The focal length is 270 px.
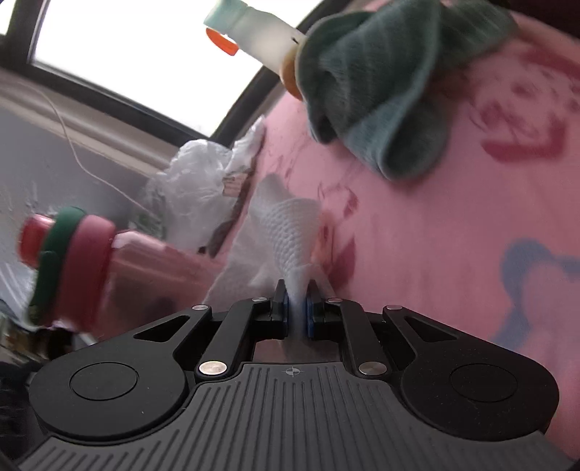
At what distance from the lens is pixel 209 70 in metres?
0.490

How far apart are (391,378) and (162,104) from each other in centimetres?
69.3

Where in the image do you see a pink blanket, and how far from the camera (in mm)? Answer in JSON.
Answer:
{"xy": [454, 235], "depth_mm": 111}

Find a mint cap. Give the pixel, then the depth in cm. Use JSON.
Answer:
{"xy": [226, 16], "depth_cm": 23.4}

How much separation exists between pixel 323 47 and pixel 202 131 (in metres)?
0.546

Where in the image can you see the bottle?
(120, 263)

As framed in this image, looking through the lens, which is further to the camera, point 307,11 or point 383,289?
point 307,11

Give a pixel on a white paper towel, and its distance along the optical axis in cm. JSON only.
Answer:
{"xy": [287, 231], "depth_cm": 13.2}

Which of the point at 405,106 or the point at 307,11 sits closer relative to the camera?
the point at 405,106

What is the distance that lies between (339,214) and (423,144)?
7.5 centimetres

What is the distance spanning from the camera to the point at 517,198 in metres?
0.088

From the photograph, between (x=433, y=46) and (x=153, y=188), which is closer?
(x=433, y=46)

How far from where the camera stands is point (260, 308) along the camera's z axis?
0.096 meters

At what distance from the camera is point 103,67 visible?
43.9 cm

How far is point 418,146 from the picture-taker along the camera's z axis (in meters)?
0.138

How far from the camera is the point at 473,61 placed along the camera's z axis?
0.124 meters

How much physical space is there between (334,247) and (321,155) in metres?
0.099

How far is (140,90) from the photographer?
506 mm

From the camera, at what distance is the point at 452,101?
0.133 meters

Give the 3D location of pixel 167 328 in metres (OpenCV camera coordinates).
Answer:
(-0.040, 0.030, 0.074)

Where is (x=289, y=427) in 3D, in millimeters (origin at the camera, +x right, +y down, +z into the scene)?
(-1, 35, 39)
